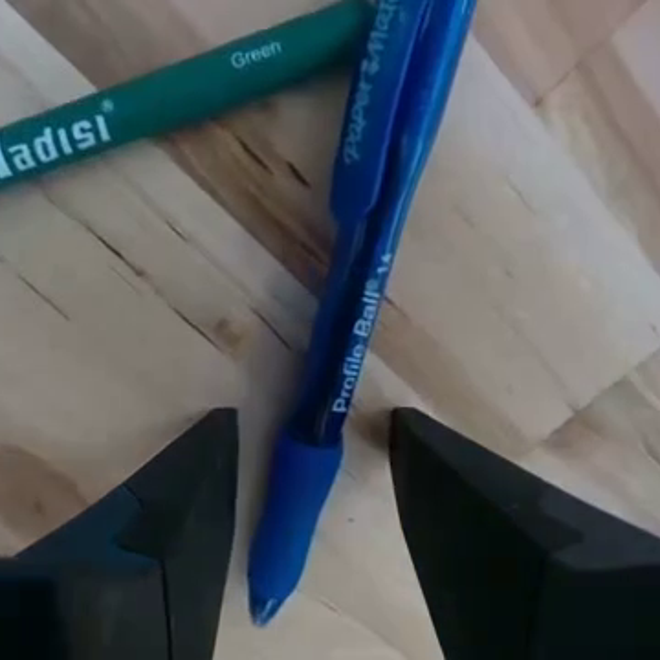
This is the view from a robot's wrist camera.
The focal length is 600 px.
The green crayon sits on which side of the fingers, left or right? left
Need the vertical delta between the gripper's pointing axis and the green crayon in end-effector coordinates. [mm] Roughly is fine. up by 52
For a student exercise: find the displacement, in the gripper frame, from the fingertips to the blue pen. [mm] Roughly is fine. right by 4, up by 26, back by 8
